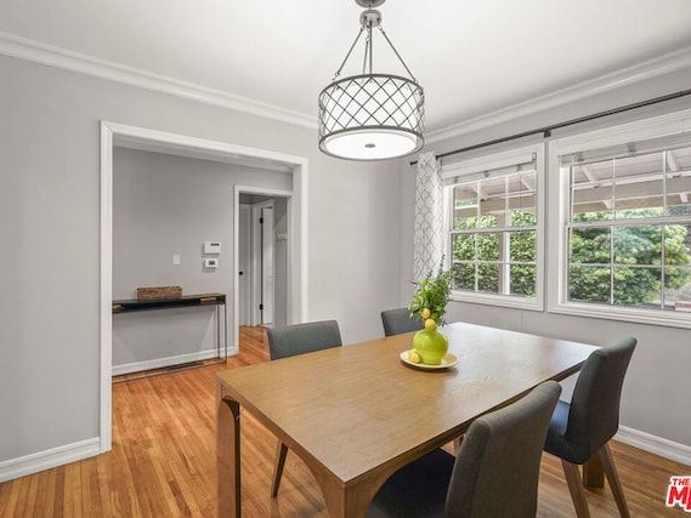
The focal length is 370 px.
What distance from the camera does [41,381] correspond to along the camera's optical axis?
2.15 m

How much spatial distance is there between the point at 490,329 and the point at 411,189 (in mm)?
1874

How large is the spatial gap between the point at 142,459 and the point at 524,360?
2286 millimetres

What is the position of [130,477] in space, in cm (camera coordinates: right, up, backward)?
(-122, -124, -207)

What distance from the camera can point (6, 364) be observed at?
80.5 inches

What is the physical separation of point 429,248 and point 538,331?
45.7 inches

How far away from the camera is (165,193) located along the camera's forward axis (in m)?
4.05

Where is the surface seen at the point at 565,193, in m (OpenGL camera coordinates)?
(1.68, 0.50, -2.88)

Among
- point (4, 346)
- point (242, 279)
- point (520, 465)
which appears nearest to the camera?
point (520, 465)

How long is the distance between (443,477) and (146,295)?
11.6 ft

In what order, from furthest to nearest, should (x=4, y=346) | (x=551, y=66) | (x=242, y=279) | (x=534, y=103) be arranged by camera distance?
(x=242, y=279) > (x=534, y=103) > (x=551, y=66) > (x=4, y=346)

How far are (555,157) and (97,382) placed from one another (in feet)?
11.8

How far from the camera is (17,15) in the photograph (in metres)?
1.84

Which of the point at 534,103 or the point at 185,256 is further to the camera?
the point at 185,256

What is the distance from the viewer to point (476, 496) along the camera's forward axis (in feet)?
3.05

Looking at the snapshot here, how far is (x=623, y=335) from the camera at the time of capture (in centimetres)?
257

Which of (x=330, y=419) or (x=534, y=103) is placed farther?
(x=534, y=103)

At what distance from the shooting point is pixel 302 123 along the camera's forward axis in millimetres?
3238

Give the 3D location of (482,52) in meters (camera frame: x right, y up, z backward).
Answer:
(0.83, 1.25, -2.26)

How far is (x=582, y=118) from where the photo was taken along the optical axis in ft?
8.86

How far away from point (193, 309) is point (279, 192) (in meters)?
1.81

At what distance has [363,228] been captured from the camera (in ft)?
12.2

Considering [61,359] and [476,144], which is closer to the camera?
[61,359]
